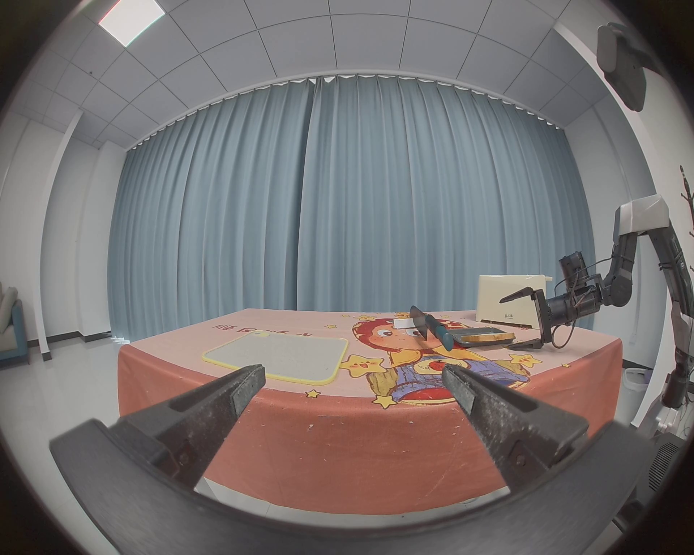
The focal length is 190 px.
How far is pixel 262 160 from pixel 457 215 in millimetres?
1607

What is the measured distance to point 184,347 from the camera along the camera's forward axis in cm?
31.8

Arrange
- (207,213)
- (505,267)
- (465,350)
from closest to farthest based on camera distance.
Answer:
1. (465,350)
2. (505,267)
3. (207,213)

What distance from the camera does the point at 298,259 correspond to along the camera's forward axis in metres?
1.250

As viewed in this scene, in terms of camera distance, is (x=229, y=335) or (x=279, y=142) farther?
(x=279, y=142)

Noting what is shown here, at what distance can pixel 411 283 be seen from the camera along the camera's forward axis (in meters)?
1.252

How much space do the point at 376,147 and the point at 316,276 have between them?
1.098 m

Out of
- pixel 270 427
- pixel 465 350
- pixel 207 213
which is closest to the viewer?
pixel 270 427

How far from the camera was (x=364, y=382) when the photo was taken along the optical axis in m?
0.254

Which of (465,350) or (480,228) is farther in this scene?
(480,228)

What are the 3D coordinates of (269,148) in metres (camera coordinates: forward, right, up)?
(1.310, -0.637, 1.064)

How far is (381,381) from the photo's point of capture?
0.839ft

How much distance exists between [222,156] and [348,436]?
209.2 centimetres

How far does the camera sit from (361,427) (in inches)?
7.45

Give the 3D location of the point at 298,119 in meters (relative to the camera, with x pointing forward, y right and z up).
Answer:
(1.291, -0.412, 1.344)

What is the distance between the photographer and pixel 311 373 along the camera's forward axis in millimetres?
271

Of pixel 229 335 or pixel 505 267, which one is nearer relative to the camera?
pixel 229 335

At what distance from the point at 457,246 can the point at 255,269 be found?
1506mm

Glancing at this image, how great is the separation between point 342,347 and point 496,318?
0.503 metres

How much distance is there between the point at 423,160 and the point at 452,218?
509 mm

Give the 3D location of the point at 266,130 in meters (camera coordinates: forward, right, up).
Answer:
(1.327, -0.711, 1.292)

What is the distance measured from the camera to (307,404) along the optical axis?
20.3 cm

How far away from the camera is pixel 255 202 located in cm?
132.1
